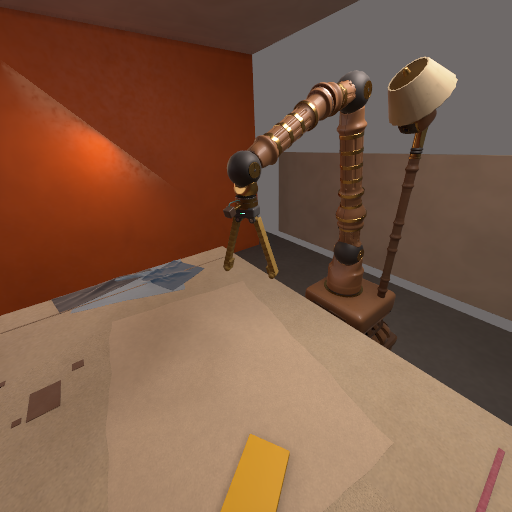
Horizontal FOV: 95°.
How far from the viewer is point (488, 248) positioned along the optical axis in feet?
6.49

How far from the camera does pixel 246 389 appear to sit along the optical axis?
81.6 centimetres

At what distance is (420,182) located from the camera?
87.78 inches

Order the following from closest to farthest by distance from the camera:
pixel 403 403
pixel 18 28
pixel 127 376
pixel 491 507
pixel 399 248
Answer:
pixel 491 507
pixel 403 403
pixel 127 376
pixel 18 28
pixel 399 248

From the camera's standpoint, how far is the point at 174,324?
112.4 centimetres

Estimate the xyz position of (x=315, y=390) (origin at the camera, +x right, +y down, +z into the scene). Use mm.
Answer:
(206, 465, 802)

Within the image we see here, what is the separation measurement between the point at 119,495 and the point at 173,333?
54.8cm

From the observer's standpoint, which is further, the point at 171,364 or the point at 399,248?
the point at 399,248

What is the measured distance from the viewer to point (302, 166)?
331.7 centimetres

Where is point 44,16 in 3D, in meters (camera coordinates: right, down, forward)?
(-1.527, -1.729, 1.675)

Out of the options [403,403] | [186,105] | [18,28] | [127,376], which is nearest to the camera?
[403,403]

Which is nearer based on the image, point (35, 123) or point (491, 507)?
point (491, 507)

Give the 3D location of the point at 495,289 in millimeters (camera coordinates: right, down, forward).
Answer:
(2086, 292, 2020)

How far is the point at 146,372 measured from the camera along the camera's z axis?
0.89m

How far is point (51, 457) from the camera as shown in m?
0.66

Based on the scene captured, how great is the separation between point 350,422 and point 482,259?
2202 millimetres

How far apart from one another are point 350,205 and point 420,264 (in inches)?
76.41

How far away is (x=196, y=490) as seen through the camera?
58.4cm

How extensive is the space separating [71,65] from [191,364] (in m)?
2.46

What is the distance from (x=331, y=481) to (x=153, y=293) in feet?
3.83

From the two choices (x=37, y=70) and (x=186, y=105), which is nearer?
(x=37, y=70)

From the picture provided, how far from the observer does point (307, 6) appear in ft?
5.63

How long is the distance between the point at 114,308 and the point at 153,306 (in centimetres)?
21.1
